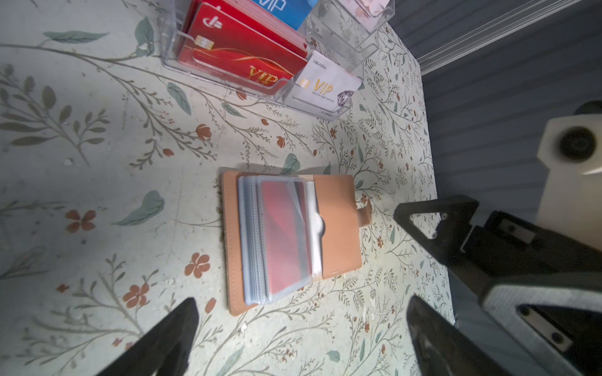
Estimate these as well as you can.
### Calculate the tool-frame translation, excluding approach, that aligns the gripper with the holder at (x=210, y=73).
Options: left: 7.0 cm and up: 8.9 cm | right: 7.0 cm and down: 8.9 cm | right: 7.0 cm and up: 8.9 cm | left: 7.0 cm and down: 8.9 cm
left: 7.0 cm and up: 8.9 cm

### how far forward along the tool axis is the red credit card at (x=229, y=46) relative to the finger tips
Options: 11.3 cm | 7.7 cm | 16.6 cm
11.3 cm

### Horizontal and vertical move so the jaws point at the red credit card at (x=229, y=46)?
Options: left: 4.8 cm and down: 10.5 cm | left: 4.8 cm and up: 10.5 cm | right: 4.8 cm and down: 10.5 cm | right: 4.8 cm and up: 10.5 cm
left: 4.8 cm and up: 10.5 cm

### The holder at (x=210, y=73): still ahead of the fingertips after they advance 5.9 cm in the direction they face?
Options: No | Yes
Yes

